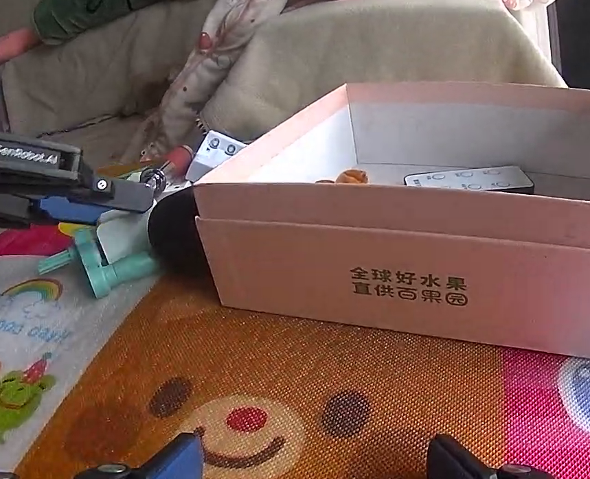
From where the picture was taken, the box at <437, 285> is about 198 millimeters away.
The camera sees the spot at pixel <83, 366> at a depth of 240 millimeters.
Looking through the camera, the play mat at <279, 408> is about 192 millimeters away.
The camera's distance to the rainbow at <38, 286> comes out to 325 millimeters.
The camera's distance to the spot at pixel <371, 261> comes out to 207 millimeters.
